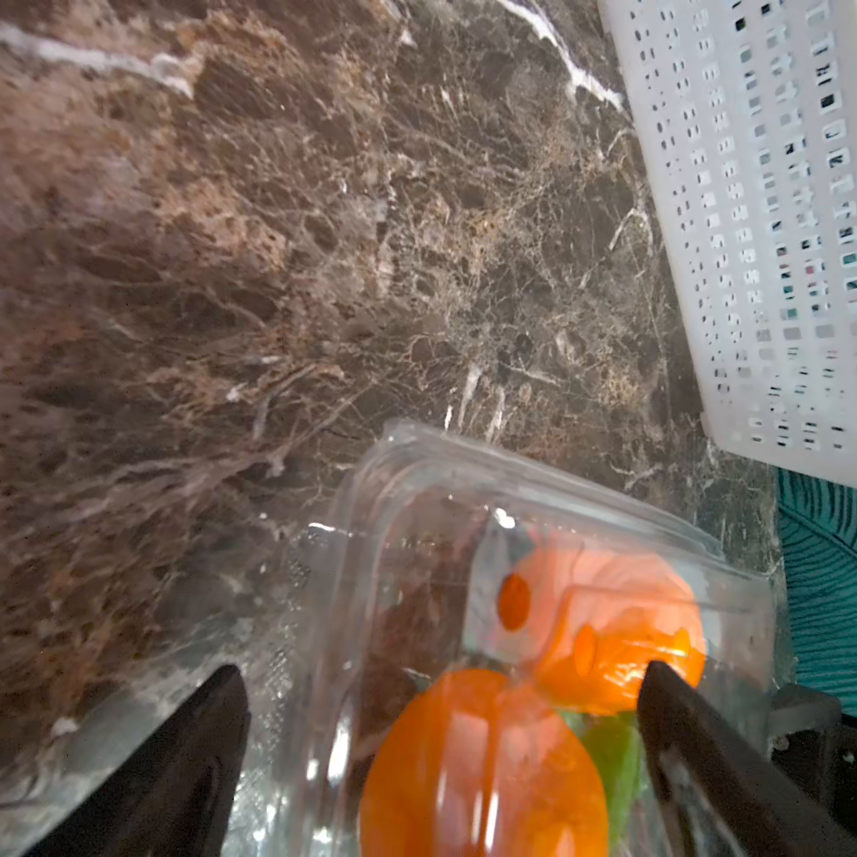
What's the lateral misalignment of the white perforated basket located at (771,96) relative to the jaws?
14.4 cm to the right
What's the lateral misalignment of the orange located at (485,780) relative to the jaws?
1.0 cm to the right
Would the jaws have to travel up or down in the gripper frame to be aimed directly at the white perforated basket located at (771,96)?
up
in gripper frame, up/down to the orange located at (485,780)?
2.4 cm down
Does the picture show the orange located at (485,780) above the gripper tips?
no
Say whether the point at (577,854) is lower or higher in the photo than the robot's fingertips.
lower
